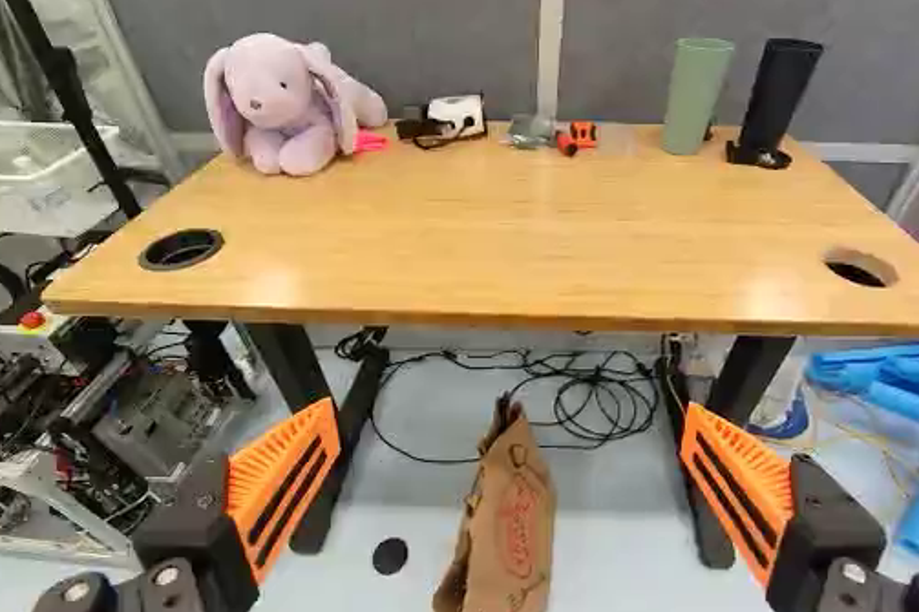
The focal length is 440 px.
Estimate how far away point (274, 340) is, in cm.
73.6
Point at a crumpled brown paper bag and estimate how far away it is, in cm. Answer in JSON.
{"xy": [512, 539], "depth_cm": 79.3}
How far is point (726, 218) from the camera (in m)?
0.615
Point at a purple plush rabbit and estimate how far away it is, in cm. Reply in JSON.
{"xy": [278, 110], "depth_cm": 63.2}
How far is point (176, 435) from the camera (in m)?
0.954
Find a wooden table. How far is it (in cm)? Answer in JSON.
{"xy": [516, 258], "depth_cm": 53.1}
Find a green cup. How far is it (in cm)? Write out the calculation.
Position in the image: (695, 94)
Edge pixels: (669, 92), (716, 99)
Size in the image = √((716 - 669)² + (99 - 92)²) = 48 px
Real size ≈ 7.6 cm
Depth = focal length · real size / size in the image = 440 · 7.6 / 48 = 69.7 cm
